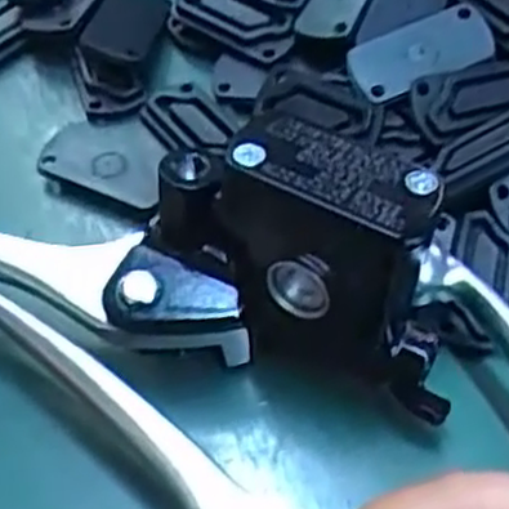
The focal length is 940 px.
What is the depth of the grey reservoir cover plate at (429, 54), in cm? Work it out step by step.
Edge pixels: (353, 80), (487, 23)
Real size ≈ 4.9 cm
Apparent size = √((487 − 353)² + (80 − 23)²) = 146 px
Depth = focal length × real size ÷ apparent size = 940 × 4.9 ÷ 146 = 31.5 cm
